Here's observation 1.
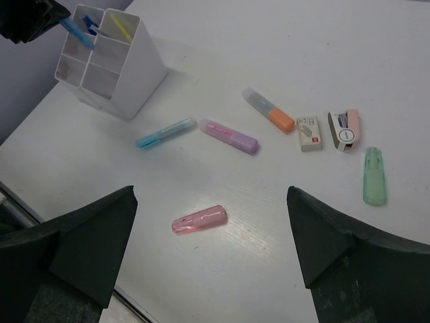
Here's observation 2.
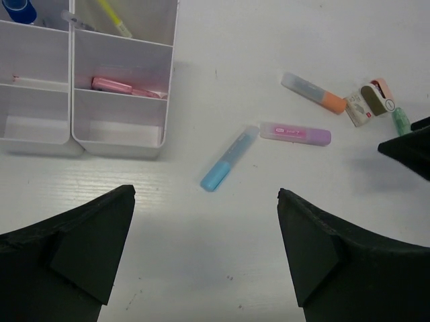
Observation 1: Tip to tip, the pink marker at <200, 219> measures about 0.09 m.
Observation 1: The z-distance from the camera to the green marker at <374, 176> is 0.36 m.
